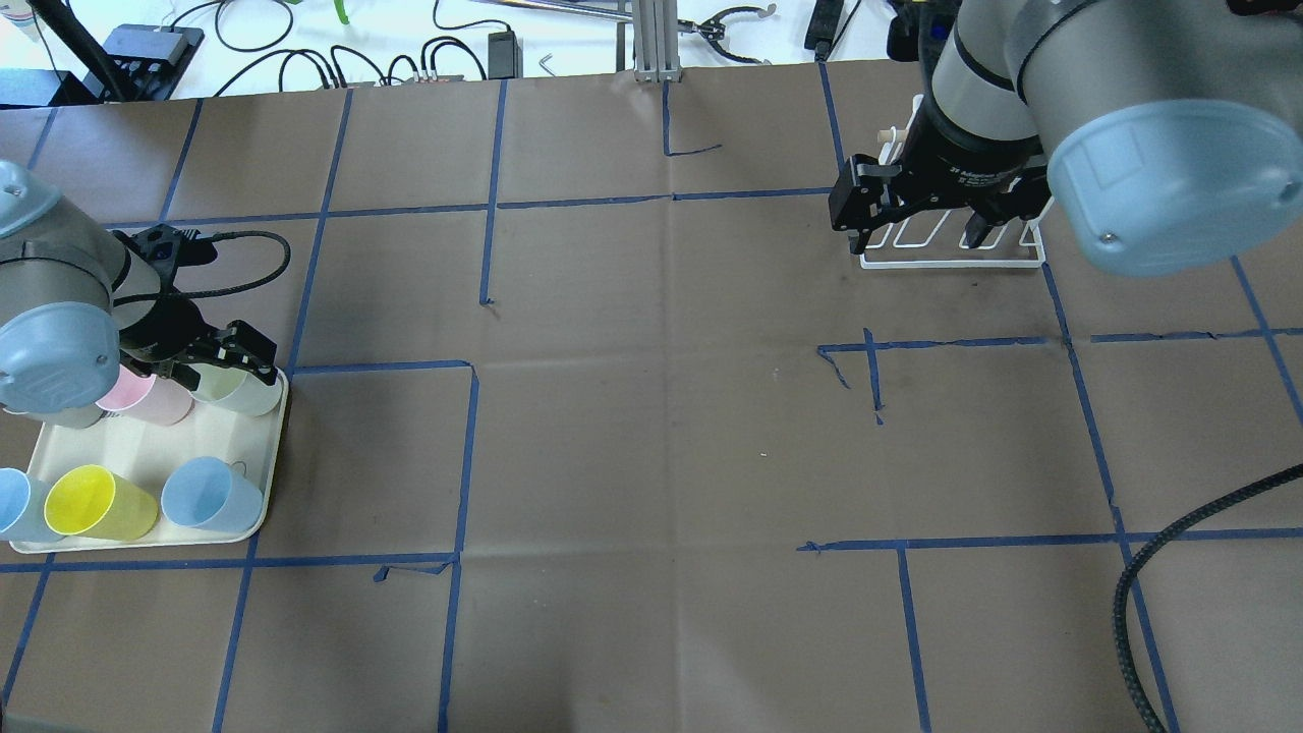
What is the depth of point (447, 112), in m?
1.074
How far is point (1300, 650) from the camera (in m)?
0.714
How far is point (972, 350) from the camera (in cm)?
86.4
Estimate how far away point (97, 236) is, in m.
0.587
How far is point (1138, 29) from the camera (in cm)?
26.9
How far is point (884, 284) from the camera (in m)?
0.910
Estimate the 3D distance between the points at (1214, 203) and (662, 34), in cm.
86.4
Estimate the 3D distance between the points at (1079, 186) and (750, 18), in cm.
107.4
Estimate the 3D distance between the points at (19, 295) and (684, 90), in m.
0.822
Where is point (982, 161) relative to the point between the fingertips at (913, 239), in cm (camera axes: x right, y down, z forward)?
-1.6, -1.8, -15.7
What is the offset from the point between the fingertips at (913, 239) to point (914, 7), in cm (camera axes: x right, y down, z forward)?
-4.3, -12.9, -11.9
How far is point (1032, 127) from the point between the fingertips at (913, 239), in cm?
18.6
